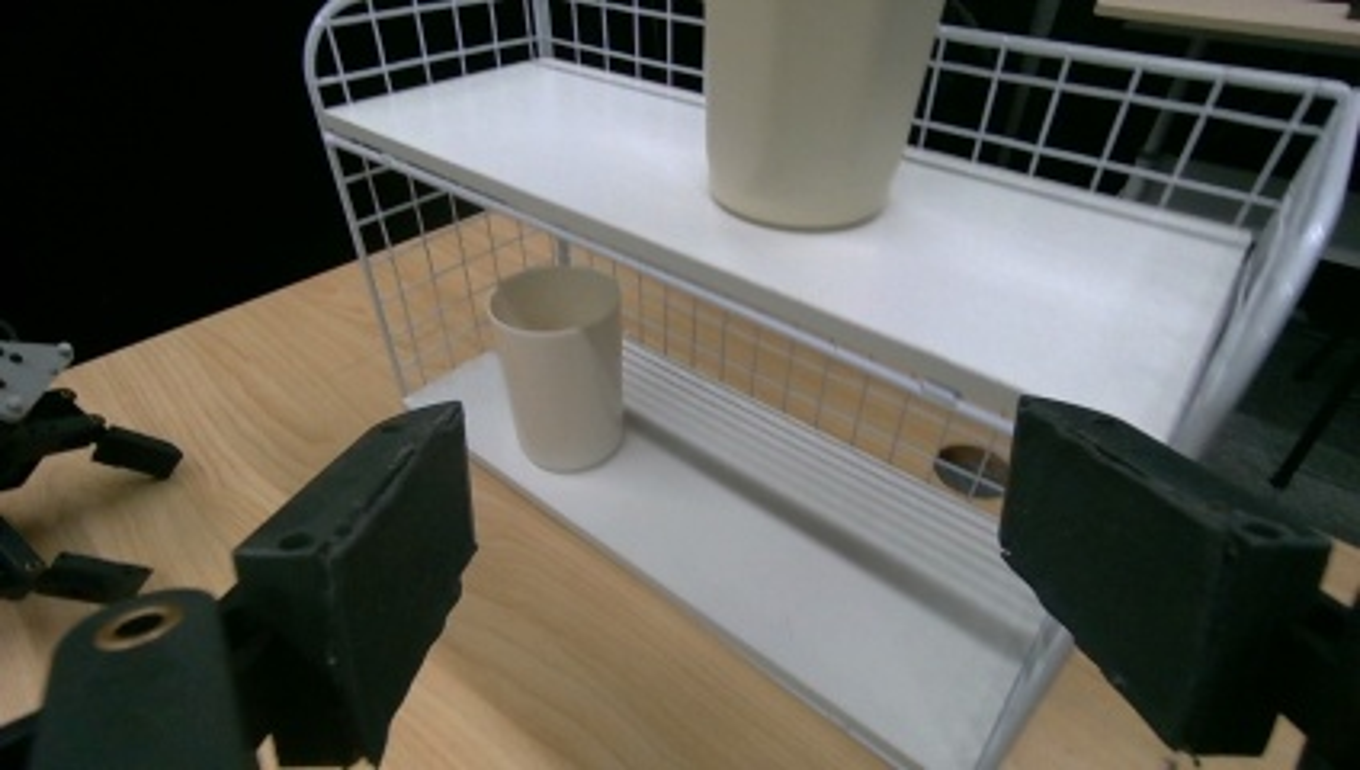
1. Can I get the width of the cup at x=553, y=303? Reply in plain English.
A grasp on the cup at x=553, y=303 requires a jaw opening of about 2.5 inches.
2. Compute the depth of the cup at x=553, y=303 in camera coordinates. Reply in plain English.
The distance between the camera and the cup at x=553, y=303 comes out to 16.0 inches.
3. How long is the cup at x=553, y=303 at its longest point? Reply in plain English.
The estimated length of the cup at x=553, y=303 is 4.6 inches.
